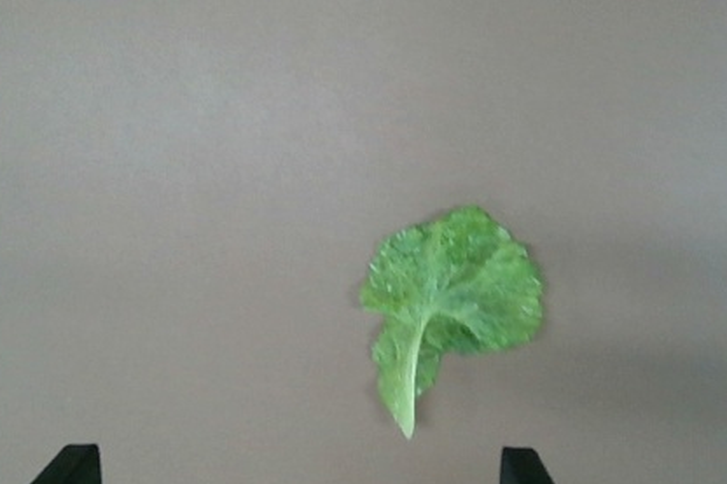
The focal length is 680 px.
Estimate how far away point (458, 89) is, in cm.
50.3
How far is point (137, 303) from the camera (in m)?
0.55
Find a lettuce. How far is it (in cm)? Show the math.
Position in the image: (451, 299)
Endpoints: (372, 359), (516, 242)
Apparent span = sqrt((516 - 372)^2 + (359 - 242)^2) = 186 px
Physical span: about 14.1 cm
Distance = focal length * physical span / apparent span = 680 * 14.1 / 186 = 51.5 cm
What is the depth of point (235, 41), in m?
0.52
